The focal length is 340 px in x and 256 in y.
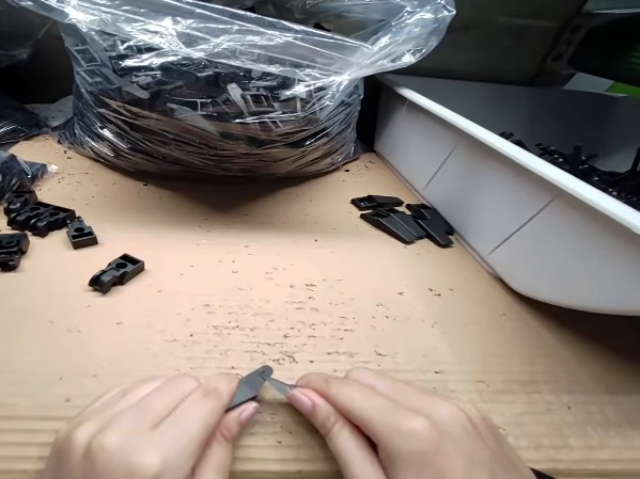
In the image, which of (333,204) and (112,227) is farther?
(333,204)

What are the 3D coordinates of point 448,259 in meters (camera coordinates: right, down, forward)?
(0.106, 0.021, 0.338)

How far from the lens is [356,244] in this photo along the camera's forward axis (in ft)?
1.05

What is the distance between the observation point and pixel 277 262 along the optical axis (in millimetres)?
277

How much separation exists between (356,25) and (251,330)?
1.223 ft

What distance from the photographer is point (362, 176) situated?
17.38 inches

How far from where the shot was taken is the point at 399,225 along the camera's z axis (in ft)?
1.15

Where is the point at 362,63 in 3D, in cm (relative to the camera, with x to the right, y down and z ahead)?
(2.6, -14.6, 21.8)

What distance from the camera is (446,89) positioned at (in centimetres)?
56.2

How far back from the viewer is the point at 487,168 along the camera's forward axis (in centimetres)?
33.0

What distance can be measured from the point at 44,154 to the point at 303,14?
0.34 m

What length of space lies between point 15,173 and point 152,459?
1.006 ft

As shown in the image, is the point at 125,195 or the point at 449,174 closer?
the point at 125,195

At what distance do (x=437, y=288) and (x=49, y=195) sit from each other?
0.36 metres

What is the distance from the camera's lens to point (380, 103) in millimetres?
491

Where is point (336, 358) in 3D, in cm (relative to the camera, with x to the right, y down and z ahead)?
(0.8, 9.6, 22.3)

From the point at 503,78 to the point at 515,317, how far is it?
493mm

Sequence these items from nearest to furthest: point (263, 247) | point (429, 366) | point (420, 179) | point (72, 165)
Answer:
1. point (429, 366)
2. point (263, 247)
3. point (72, 165)
4. point (420, 179)

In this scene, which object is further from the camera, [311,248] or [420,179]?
[420,179]

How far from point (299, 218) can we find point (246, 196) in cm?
6.5

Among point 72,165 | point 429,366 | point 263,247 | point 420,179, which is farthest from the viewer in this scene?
point 420,179

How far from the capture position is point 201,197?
326 mm

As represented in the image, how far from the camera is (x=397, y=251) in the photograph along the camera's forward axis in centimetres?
32.9
